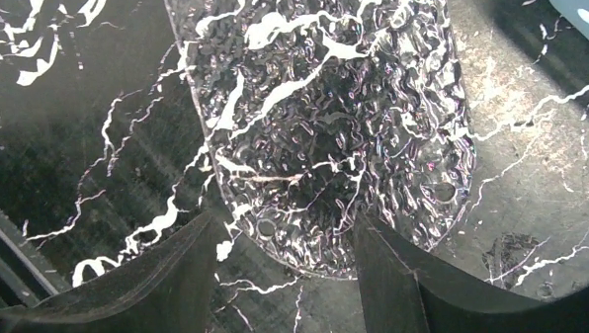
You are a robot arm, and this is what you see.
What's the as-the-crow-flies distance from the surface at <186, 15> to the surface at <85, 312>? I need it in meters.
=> ~0.17 m.
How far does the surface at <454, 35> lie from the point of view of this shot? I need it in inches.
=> ~7 in.
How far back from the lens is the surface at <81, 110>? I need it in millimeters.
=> ~222 mm.
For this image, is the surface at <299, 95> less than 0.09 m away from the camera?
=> No.
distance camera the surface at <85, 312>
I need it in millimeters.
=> ~62 mm.
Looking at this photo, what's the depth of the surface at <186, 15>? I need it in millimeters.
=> ~198 mm.
